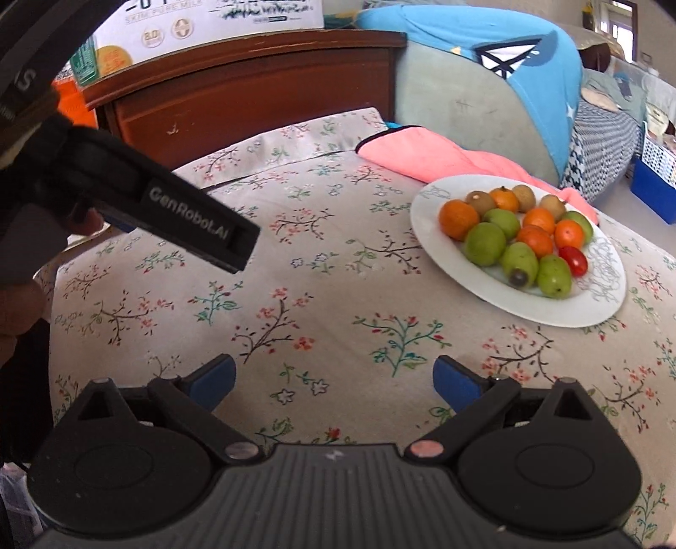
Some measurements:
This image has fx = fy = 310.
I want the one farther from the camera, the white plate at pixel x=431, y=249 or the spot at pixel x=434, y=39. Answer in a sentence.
Of the pair the white plate at pixel x=431, y=249 and the spot at pixel x=434, y=39, the one farther out is the spot at pixel x=434, y=39.
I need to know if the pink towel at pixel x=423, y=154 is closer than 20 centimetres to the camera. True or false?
False.
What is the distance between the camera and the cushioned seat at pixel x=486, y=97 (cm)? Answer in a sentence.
Seen from the camera, the cushioned seat at pixel x=486, y=97 lies at a depth of 36.0 centimetres.
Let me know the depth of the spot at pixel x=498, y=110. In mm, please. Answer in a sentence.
The distance from the camera to the spot at pixel x=498, y=110 is 355 millimetres.
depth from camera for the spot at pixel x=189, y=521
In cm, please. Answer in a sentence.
The spot at pixel x=189, y=521 has a depth from the camera of 3.5 centimetres.
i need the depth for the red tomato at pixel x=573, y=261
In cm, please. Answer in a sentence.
From where the picture was taken, the red tomato at pixel x=573, y=261 is about 19.0 centimetres away.
